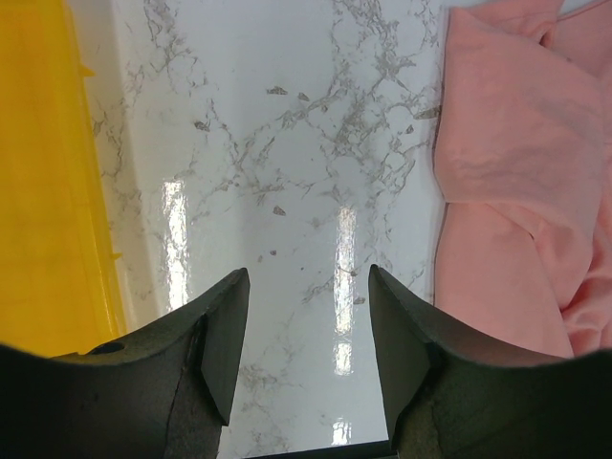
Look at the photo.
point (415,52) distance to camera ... 0.300 meters
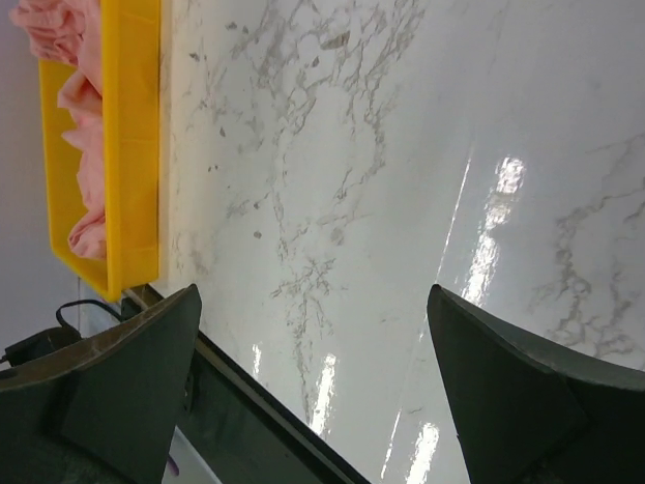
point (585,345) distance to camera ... 0.194 meters
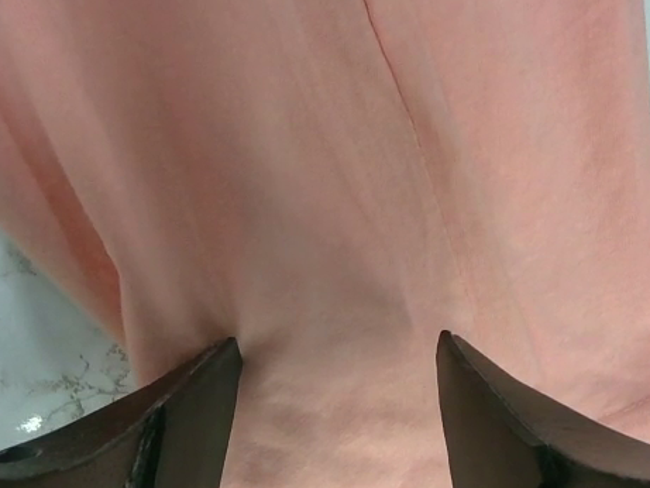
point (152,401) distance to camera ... 0.098 meters
